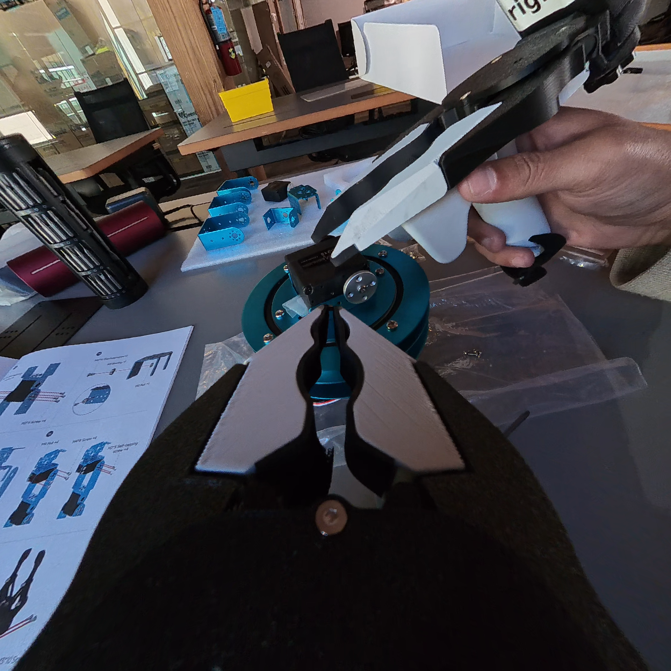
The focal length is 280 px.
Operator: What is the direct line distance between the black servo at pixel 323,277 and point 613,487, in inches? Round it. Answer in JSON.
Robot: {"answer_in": 7}
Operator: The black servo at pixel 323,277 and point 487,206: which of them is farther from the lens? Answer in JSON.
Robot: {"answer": "point 487,206"}
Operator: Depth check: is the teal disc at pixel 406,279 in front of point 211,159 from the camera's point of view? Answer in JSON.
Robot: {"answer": true}
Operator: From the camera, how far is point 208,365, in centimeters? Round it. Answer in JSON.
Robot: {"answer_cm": 26}
